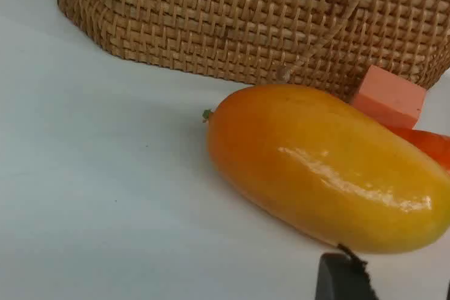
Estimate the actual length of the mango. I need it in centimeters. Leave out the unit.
11.3
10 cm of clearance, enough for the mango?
yep
